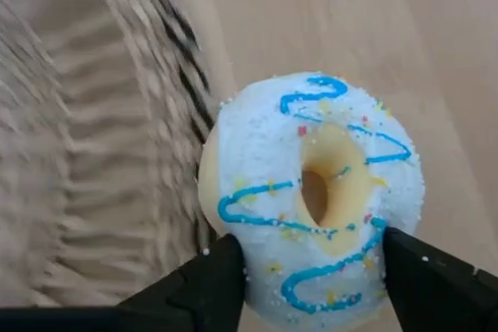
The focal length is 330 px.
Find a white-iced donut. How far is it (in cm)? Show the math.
Position in the image: (303, 124)
Endpoints: (262, 82), (372, 311)
Apparent size = √((372 − 262)² + (311 − 82)²) = 254 px
Real size ≈ 7.6 cm
Distance = focal length × real size / apparent size = 330 × 7.6 / 254 = 9.9 cm
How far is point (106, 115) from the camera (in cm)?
14.0
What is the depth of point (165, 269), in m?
0.128
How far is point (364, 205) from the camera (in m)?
0.098
